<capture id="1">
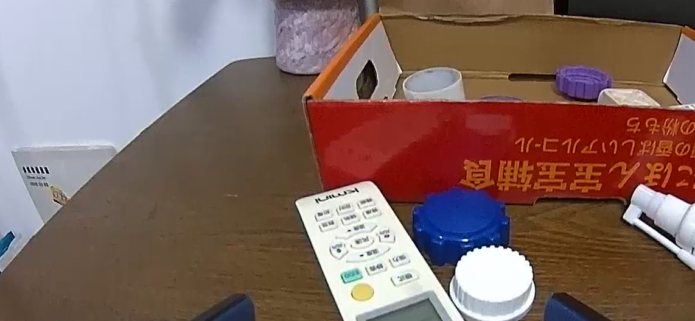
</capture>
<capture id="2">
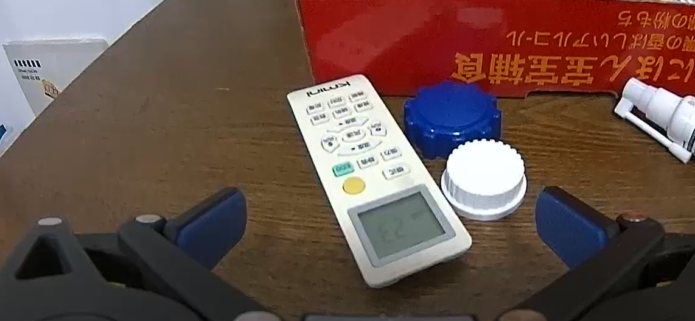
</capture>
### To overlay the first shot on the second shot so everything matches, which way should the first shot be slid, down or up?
Up.

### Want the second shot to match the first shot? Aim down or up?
Up.

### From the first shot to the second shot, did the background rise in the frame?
Yes.

